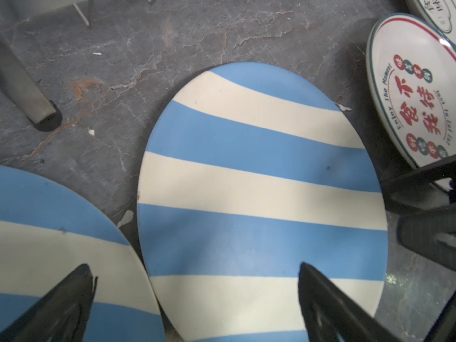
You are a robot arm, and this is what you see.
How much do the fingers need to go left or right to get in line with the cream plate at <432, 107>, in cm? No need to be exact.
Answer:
right by 28
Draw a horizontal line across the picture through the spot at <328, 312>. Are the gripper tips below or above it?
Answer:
above
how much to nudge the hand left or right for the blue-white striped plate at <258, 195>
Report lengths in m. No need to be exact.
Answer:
right by 0.05
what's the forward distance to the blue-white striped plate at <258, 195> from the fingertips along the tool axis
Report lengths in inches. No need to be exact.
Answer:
3
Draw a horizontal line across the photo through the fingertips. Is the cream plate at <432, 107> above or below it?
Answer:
above
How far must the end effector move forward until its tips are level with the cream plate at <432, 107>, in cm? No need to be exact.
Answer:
19
